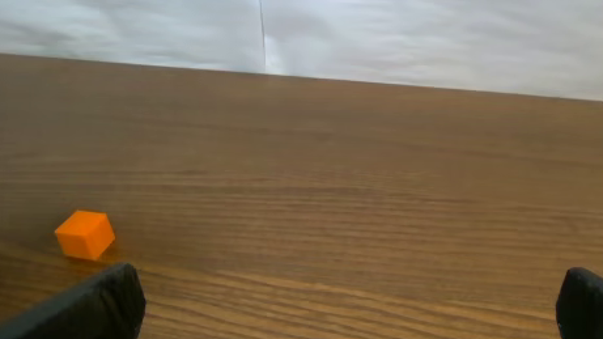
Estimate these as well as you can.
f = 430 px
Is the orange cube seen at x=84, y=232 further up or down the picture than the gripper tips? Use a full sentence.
The orange cube seen at x=84, y=232 is further up in the picture.
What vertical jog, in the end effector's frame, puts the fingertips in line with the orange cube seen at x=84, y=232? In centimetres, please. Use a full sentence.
In the end effector's frame, the vertical correction needed to align with the orange cube seen at x=84, y=232 is 12.8 centimetres down.
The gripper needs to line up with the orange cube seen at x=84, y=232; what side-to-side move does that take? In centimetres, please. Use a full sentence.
For the fingers to line up with the orange cube seen at x=84, y=232, the hand should shift 20.4 centimetres to the left.
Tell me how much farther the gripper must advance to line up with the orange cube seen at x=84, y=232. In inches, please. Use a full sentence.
The approach-axis offset between the TCP and the orange cube seen at x=84, y=232 is 7.1 inches.
